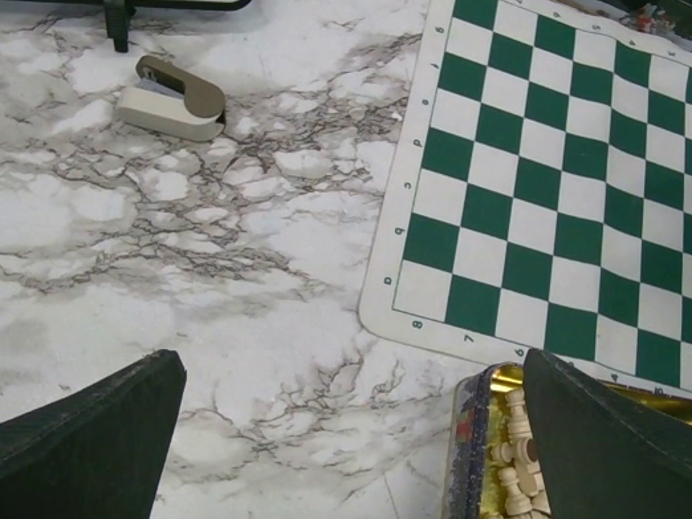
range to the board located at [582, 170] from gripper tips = 36.5 centimeters
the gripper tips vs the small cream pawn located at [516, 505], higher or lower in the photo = higher
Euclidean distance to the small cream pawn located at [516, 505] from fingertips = 24.1 centimeters
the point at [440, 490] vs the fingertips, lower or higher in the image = lower
